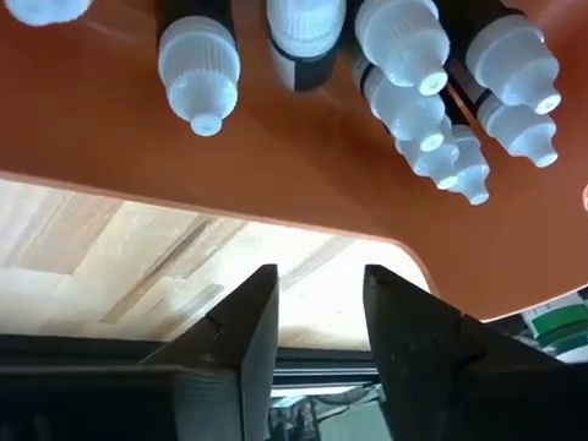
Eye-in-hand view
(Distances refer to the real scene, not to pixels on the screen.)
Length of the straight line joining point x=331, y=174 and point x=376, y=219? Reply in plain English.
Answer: The direct distance between point x=331, y=174 and point x=376, y=219 works out to 21 millimetres.
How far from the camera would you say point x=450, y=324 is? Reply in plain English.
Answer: Point x=450, y=324 sits 73 millimetres from the camera.
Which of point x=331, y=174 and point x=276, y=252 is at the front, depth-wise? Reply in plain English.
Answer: Of point x=331, y=174 and point x=276, y=252, nearest the camera position is point x=331, y=174.
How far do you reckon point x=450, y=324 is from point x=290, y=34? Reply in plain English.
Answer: In the real scene, point x=450, y=324 and point x=290, y=34 are separated by 75 millimetres, point to point.
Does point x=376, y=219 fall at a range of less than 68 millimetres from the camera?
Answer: No
